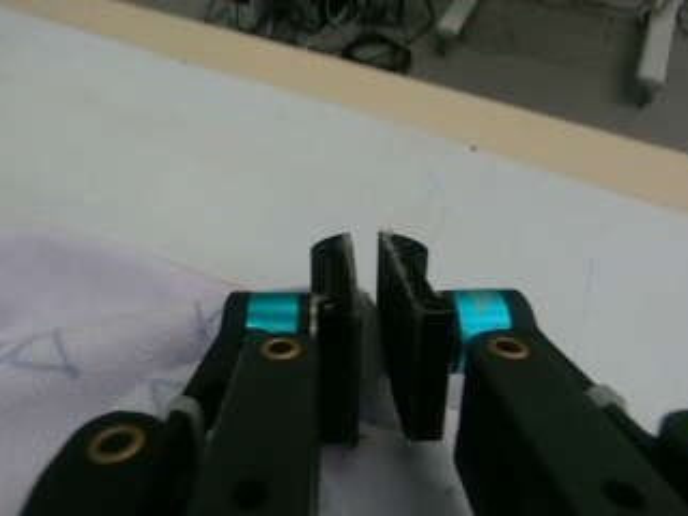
For this image, determine the depth of the point at (93, 155). Tell me briefly.
Answer: Looking through the camera, the point at (93, 155) is about 25.3 cm away.
Checking: how far is the point at (310, 175) from my camera right now? Tell me briefly.
Answer: The range from the camera to the point at (310, 175) is 24.9 cm.
What's the distance to the point at (441, 115) from the camera position? Tell me briefly.
Answer: The point at (441, 115) appears at a camera distance of 30.6 cm.
Answer this for the image: the point at (603, 110) closer to the camera than the point at (594, 435)? Yes or no?
Answer: no
Less than 10 cm between the lens and the point at (295, 89)? Yes or no?
Answer: no
